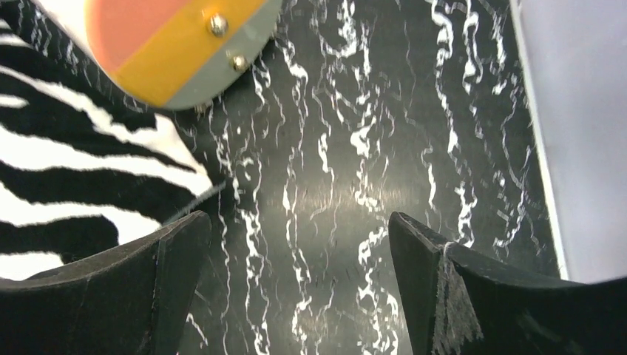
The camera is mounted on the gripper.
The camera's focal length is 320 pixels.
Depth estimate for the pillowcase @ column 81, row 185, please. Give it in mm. 268
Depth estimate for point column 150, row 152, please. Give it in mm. 305
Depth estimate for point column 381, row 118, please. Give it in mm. 447
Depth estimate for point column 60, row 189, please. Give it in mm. 262
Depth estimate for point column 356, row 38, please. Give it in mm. 467
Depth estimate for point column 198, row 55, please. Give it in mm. 359
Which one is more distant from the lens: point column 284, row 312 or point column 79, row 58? point column 79, row 58
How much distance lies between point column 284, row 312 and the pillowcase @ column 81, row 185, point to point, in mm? 275
